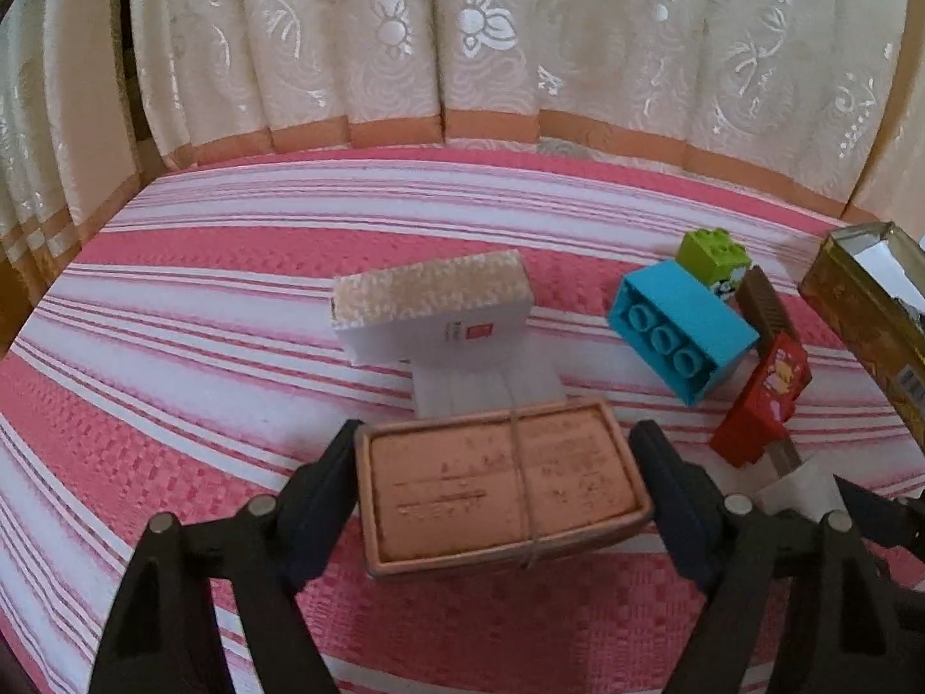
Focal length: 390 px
Q: How far away from the viewer does the white box at pixel column 413, row 310 sit? Reply in plain English.
A: Estimated at 13.8 centimetres.
Q: what length is the white box at pixel column 413, row 310
Reply in plain English.
A: It measures roughly 7.4 centimetres.
Q: Say the depth of the blue brick at pixel column 683, row 331. Reply in plain English.
A: 15.2 centimetres or so.
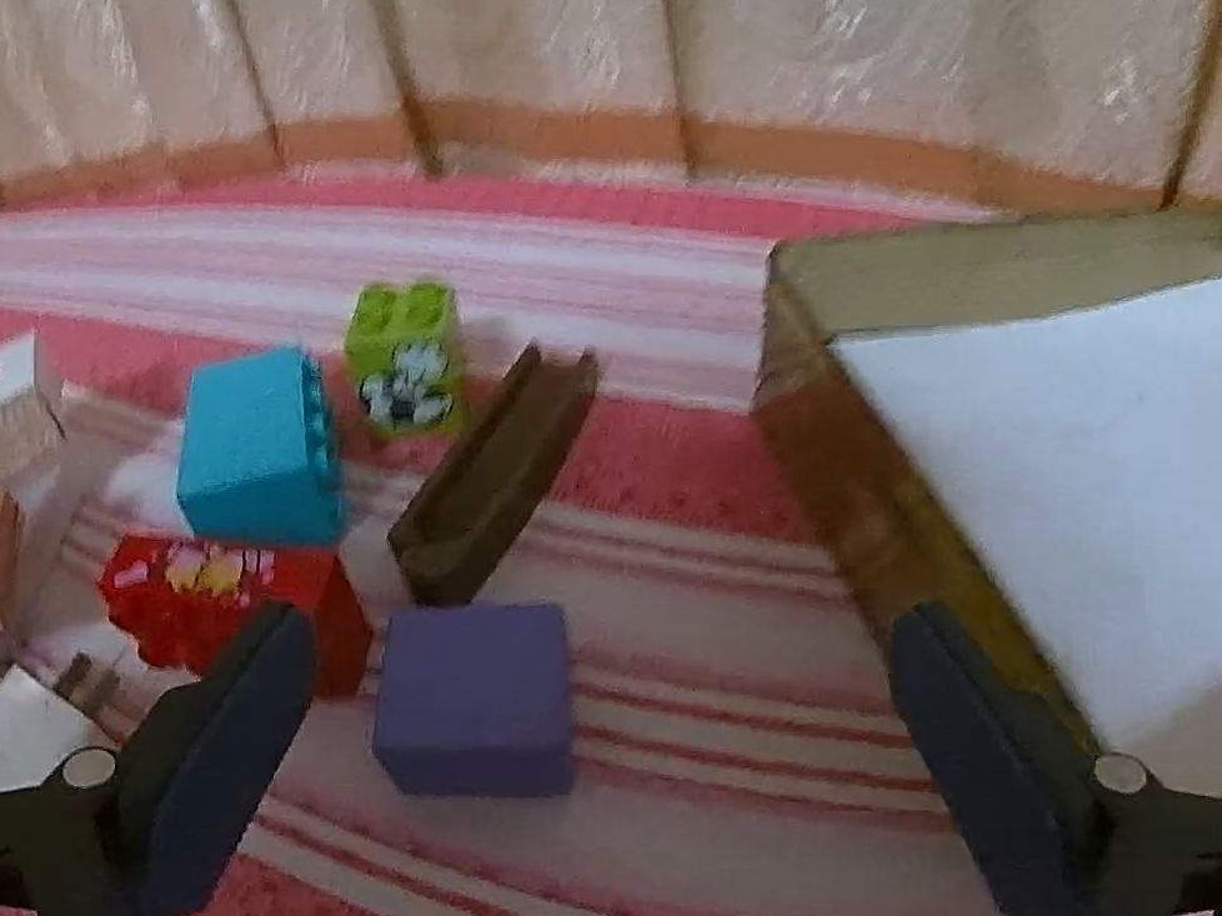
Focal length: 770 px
Q: How far away from the viewer does the blue toy block at pixel column 261, row 467 sit? Reply in plain English.
A: Estimated at 18.1 centimetres.
Q: Say the depth of the green block at pixel column 406, row 365. Reply in plain English.
A: 22.0 centimetres or so.
